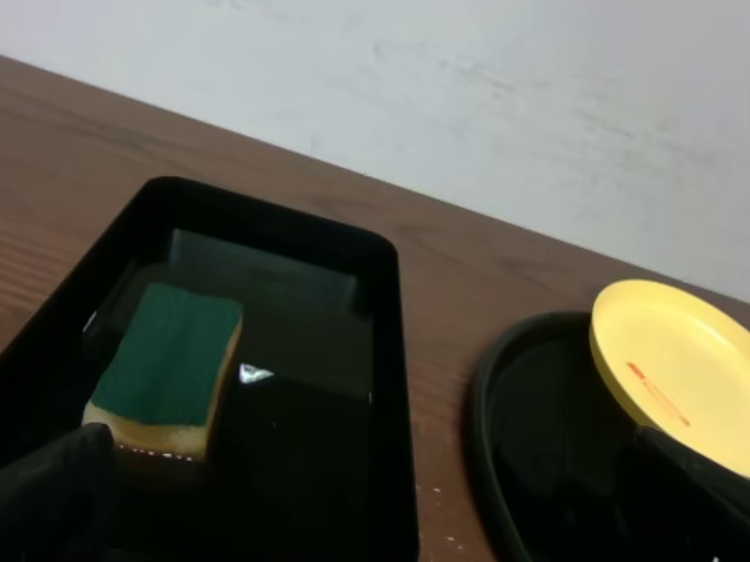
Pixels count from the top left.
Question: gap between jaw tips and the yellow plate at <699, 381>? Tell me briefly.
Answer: I estimate 44.1 centimetres.

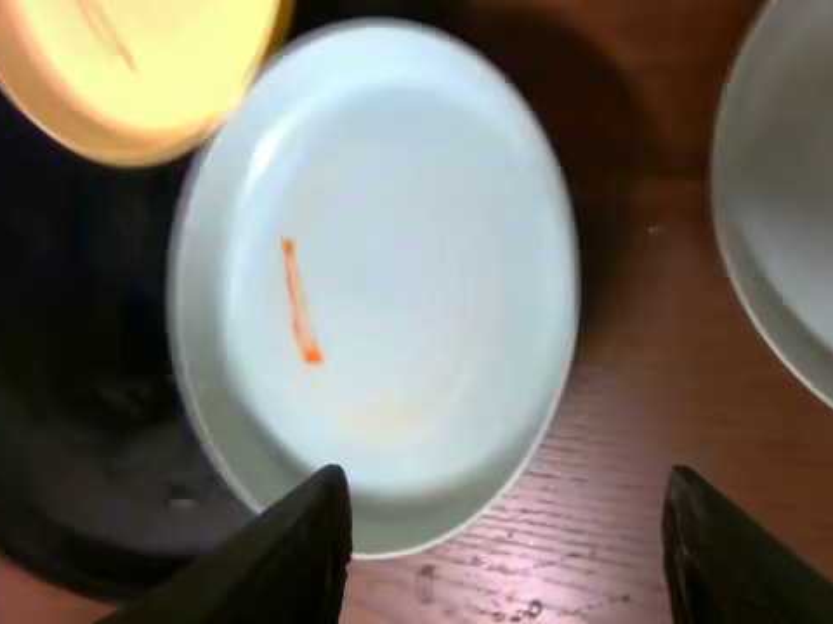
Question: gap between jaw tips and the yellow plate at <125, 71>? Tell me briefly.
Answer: I estimate 26.0 centimetres.

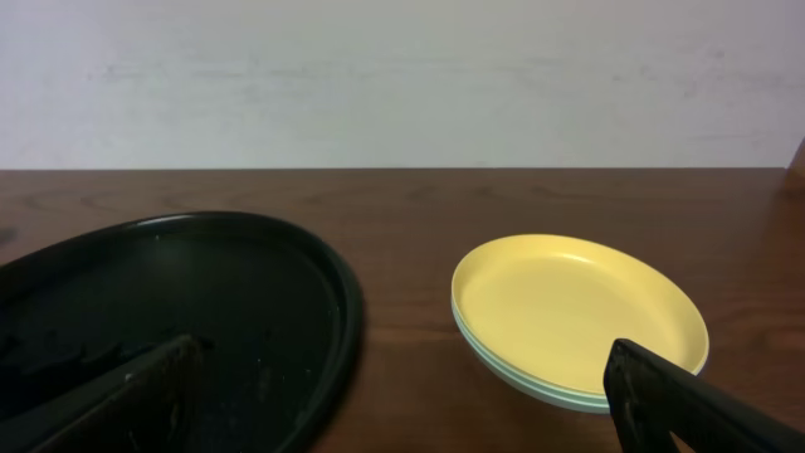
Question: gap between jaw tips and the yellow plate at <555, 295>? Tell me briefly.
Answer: I estimate 29.3 centimetres.

